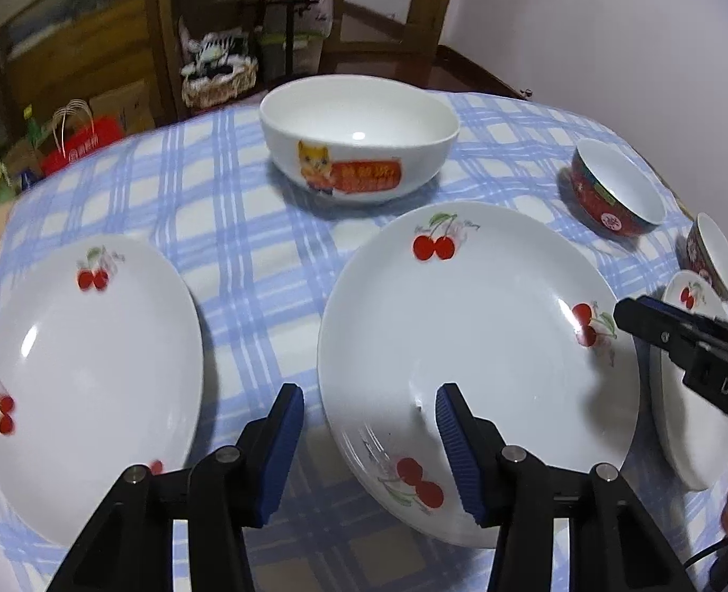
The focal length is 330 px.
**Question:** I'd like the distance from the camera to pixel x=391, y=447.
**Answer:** Approx. 0.138m

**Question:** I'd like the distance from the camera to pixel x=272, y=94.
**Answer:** Approx. 0.193m

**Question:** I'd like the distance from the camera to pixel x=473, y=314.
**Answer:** Approx. 0.181m

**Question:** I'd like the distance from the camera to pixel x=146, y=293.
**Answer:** Approx. 0.162m

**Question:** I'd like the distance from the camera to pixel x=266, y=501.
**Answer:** Approx. 0.060m

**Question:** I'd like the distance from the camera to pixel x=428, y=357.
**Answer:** Approx. 0.168m

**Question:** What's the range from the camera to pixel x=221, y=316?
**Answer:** Approx. 0.169m

